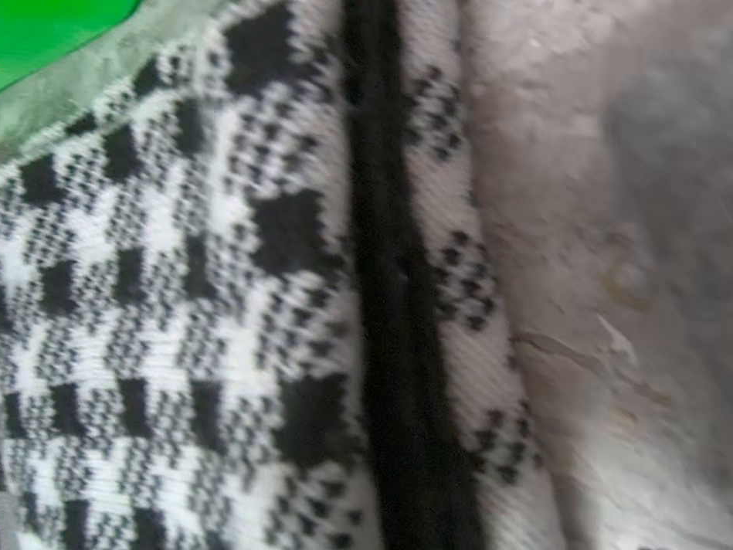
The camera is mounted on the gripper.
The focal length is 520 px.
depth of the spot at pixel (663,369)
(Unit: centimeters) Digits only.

11.0

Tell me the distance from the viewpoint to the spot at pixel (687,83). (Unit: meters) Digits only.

0.106

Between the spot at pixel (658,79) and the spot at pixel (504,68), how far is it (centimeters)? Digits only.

3.9

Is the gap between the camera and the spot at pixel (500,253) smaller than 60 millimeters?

no

